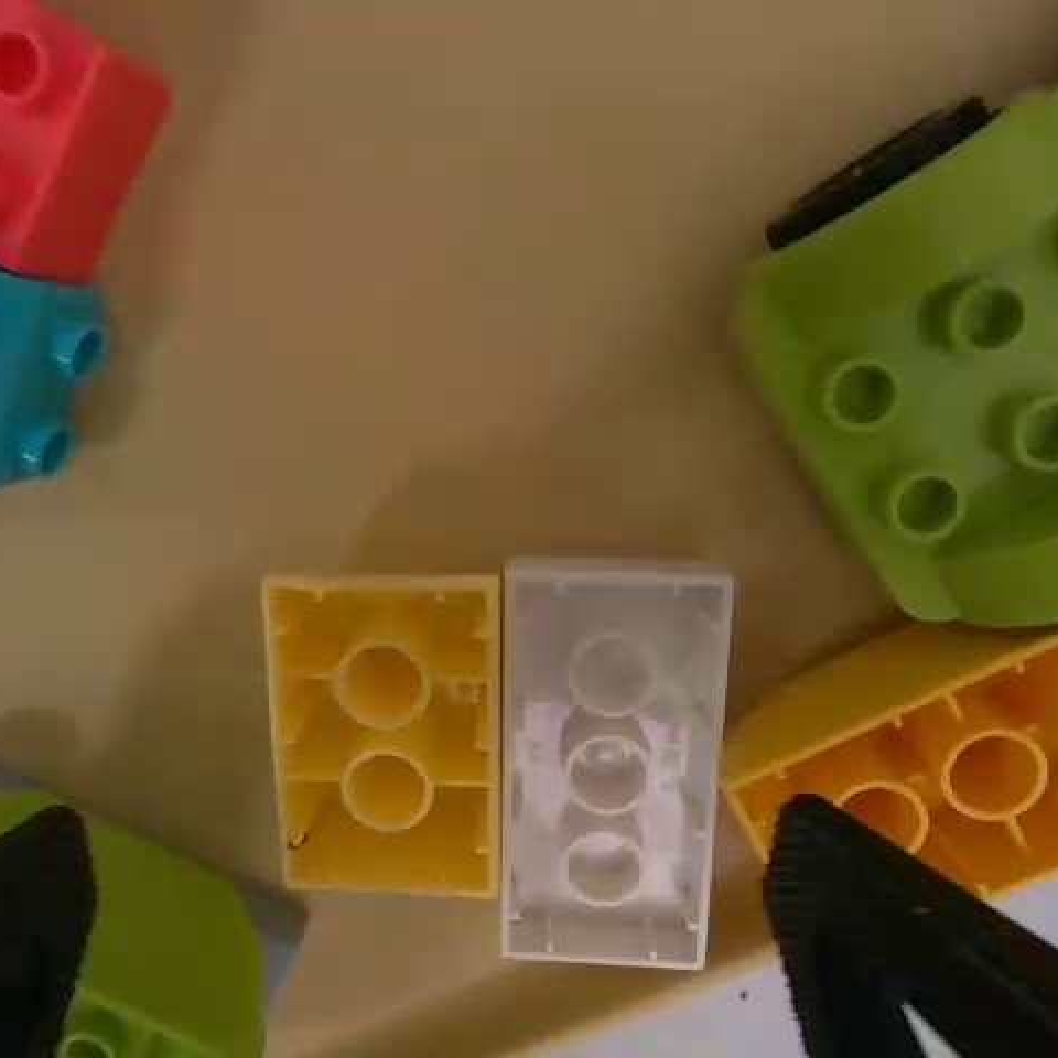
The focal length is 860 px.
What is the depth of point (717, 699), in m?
0.126
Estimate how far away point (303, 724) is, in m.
0.129
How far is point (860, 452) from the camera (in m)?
0.107
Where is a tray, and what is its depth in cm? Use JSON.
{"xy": [455, 265], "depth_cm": 12.9}
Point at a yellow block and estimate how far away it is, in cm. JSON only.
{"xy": [325, 761], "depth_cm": 12.7}
